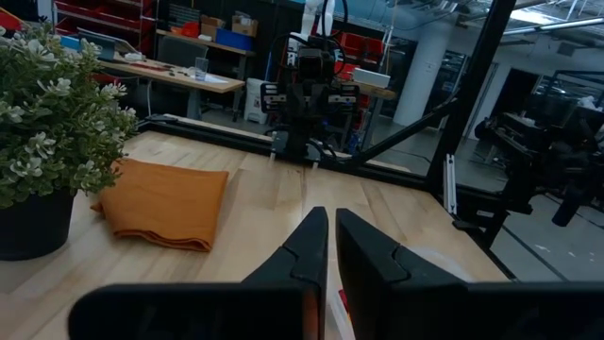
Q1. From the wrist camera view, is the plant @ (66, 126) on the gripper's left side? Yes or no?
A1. yes

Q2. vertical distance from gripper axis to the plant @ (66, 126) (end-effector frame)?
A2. About 0.007 meters up.

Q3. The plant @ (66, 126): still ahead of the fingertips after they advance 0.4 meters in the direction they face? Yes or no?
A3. no

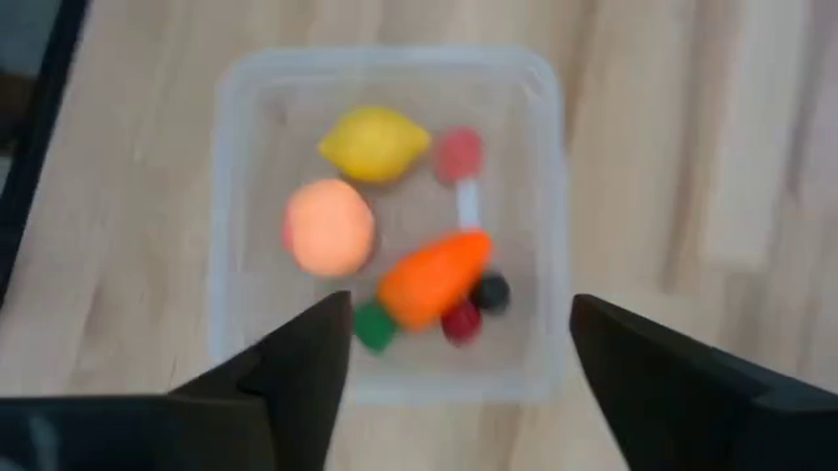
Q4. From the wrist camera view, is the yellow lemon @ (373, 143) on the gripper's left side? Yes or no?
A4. yes

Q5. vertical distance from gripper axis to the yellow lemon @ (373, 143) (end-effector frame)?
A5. About 0.024 meters up.

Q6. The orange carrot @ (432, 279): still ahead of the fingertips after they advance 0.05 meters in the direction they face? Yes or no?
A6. yes

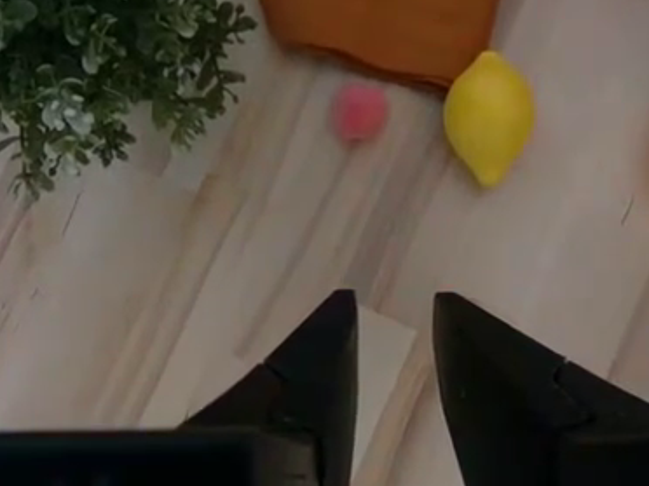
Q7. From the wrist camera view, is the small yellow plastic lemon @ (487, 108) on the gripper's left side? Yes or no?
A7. no

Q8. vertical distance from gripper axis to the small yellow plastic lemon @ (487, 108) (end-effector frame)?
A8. About 0.018 meters up.

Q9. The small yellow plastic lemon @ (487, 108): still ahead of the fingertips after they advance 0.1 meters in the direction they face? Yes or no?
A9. yes

